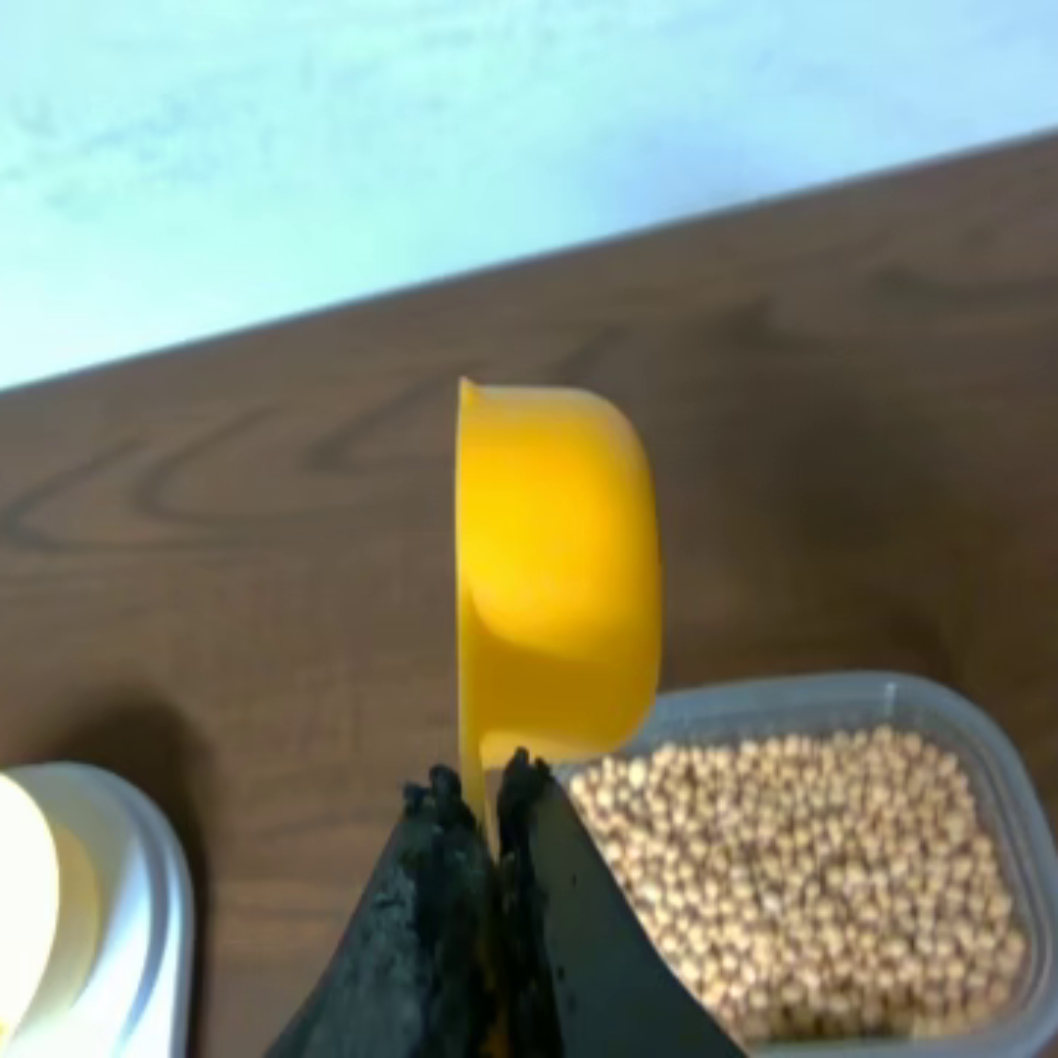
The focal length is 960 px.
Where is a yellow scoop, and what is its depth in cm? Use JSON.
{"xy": [556, 509], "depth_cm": 10.3}
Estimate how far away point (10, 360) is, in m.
0.58
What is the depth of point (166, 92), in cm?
43.8
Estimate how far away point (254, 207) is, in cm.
49.6
